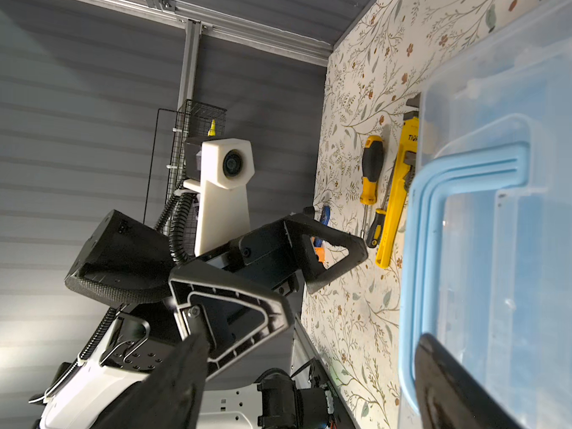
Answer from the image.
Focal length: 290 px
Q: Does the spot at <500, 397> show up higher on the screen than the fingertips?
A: no
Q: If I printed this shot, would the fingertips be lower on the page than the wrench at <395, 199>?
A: yes
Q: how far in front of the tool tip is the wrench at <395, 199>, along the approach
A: about 29.3cm
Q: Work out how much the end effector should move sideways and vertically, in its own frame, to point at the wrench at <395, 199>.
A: right 12.6cm, down 11.0cm
